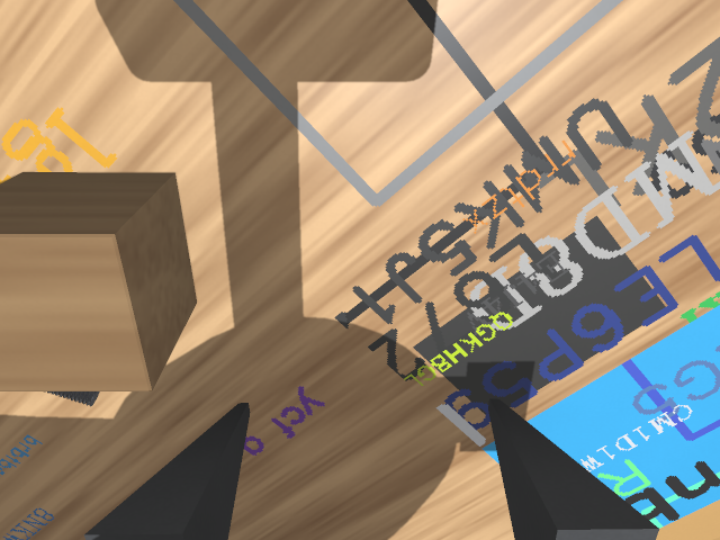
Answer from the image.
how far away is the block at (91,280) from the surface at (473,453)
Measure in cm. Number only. 11.4
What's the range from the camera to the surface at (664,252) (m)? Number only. 0.122
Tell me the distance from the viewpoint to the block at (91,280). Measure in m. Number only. 0.087
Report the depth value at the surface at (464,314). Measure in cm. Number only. 13.0
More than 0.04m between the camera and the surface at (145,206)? Yes.
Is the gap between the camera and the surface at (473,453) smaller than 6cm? No.
